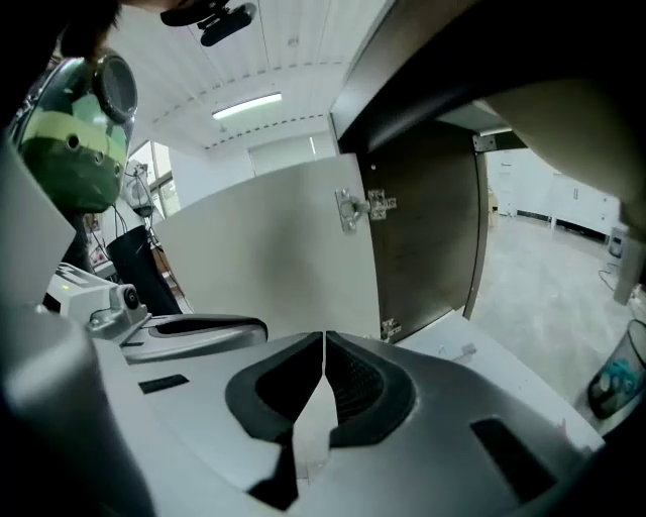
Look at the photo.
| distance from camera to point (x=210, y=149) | 2999 mm. |
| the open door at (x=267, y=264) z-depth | 228 mm. |
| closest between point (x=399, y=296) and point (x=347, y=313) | Point (x=347, y=313). |
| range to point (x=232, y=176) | 3424 mm. |
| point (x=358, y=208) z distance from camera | 231 mm. |
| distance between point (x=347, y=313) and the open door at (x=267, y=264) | 152 mm. |
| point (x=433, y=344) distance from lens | 323 mm. |
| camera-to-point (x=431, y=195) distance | 261 mm. |
